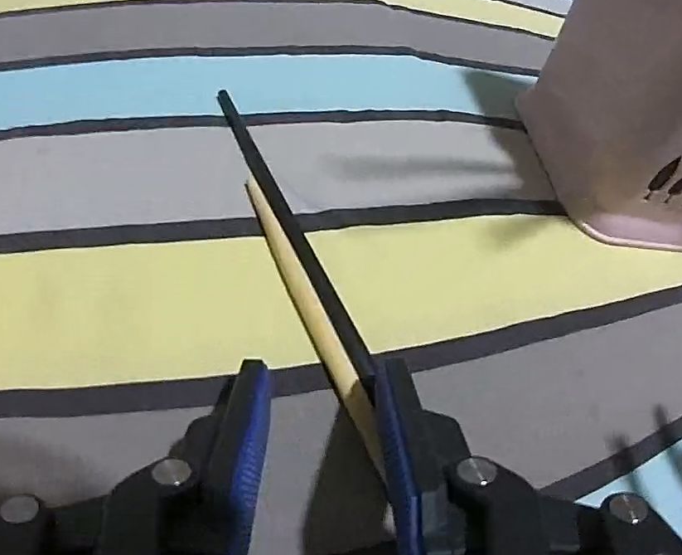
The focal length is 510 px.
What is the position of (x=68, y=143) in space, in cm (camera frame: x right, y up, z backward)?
(-9.6, 4.6, -15.7)

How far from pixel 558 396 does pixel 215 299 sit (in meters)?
0.106

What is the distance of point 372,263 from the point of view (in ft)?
0.516

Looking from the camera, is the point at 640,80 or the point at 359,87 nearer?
the point at 640,80

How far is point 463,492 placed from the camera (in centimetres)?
7.6

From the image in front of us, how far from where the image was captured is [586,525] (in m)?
0.069

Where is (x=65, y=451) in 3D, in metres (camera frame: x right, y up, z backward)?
(-0.065, -0.043, -0.105)

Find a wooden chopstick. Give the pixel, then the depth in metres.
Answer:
[295,292], 0.146 metres

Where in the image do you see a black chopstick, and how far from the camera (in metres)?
[292, 220], 0.160 metres

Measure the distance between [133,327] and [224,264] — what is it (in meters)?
0.033

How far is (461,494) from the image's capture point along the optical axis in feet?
0.249

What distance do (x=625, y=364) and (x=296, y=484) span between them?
11.8 centimetres

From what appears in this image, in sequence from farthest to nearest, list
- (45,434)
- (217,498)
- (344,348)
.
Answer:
(344,348)
(45,434)
(217,498)

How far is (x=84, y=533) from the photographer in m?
0.063

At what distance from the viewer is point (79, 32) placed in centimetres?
19.6

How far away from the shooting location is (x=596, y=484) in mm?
129

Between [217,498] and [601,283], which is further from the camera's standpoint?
[601,283]

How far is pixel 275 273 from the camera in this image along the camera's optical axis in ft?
0.486

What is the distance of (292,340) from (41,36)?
188 millimetres
